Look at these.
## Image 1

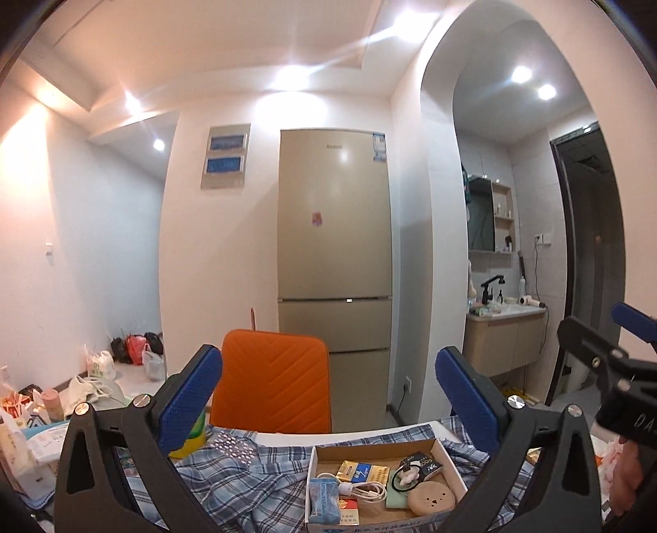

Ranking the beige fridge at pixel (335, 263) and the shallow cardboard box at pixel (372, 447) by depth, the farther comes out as the beige fridge.
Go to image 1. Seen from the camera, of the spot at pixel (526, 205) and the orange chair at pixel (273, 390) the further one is the spot at pixel (526, 205).
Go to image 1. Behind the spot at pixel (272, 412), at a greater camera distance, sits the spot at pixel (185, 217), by eighty-three centimetres.
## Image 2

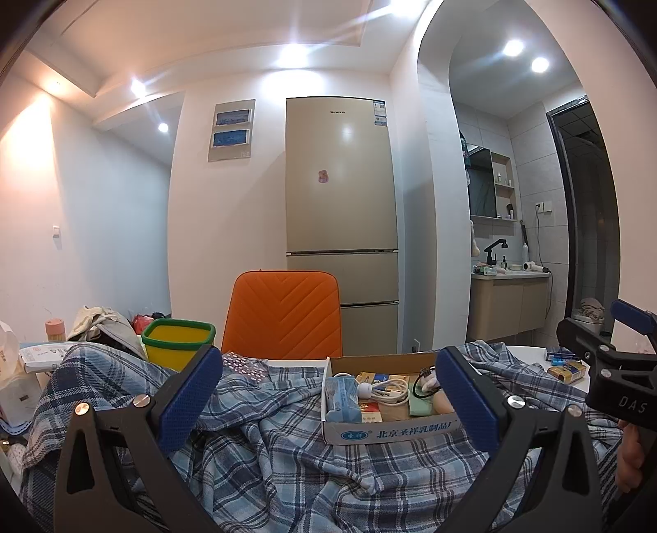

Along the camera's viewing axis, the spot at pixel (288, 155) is one hundred seven centimetres out.
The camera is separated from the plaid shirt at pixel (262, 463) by twenty centimetres.
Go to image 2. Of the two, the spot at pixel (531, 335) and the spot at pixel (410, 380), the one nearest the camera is the spot at pixel (410, 380).
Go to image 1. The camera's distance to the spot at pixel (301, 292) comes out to one hundred seven centimetres.
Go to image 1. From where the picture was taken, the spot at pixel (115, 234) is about two hundred nineteen centimetres away.
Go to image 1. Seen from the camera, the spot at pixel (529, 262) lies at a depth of one hundred sixty-two centimetres.
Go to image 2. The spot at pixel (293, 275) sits seventy-four centimetres from the camera.
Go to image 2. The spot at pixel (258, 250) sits one hundred fifty-eight centimetres from the camera.
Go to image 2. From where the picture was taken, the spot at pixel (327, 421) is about twenty-five centimetres away.
